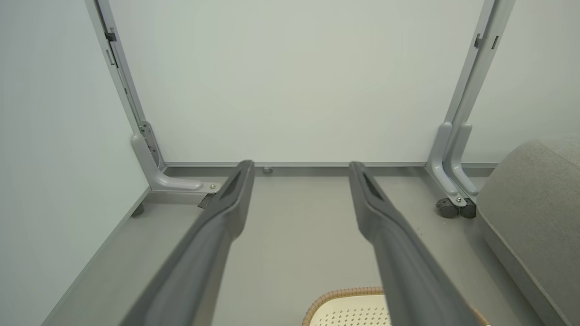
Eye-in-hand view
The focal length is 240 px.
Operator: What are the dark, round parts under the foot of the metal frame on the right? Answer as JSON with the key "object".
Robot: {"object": "caster wheels"}
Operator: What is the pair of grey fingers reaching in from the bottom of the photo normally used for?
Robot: Gripping and picking up objects
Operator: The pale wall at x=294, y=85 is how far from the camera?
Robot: 0.686 metres.
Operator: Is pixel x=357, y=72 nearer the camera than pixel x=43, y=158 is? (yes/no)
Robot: No.
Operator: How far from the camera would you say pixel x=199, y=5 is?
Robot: 0.570 metres.
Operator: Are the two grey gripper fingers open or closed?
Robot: The gripper fingers are open.
